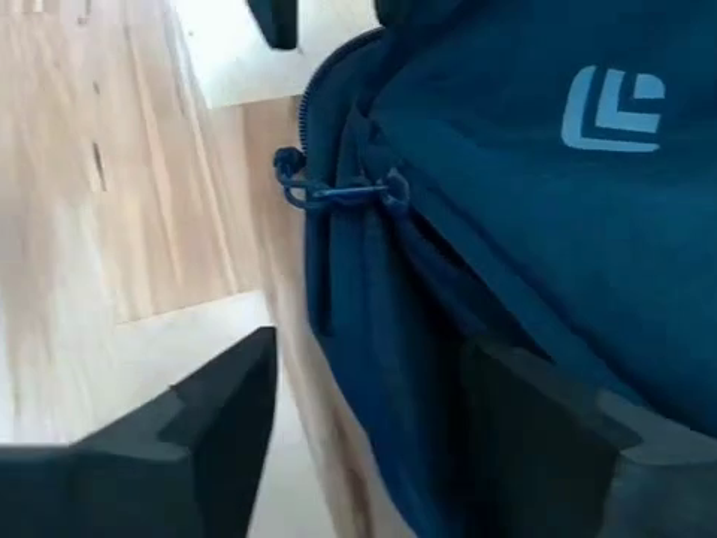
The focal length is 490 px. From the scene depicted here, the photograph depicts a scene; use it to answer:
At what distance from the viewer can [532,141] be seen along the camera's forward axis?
129 mm

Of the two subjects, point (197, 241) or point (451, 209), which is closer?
point (451, 209)

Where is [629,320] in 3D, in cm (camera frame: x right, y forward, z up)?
(5.5, 10.2, -1.1)

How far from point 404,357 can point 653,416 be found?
5.8 cm

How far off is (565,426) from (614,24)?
0.354ft

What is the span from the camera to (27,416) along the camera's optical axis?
12.3 cm

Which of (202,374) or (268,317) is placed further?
(268,317)

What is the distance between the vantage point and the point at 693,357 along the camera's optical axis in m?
0.096

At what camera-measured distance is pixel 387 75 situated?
0.144 metres

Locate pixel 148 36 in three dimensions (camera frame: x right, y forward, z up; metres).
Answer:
(-0.082, 0.183, 0.090)

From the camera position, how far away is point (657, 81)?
0.124 m

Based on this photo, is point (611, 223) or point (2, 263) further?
point (2, 263)

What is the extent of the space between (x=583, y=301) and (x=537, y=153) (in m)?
0.042

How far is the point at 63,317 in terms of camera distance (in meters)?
0.135

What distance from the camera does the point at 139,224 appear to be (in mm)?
151

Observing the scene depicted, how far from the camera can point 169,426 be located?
0.061 m

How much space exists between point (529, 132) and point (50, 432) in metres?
0.149
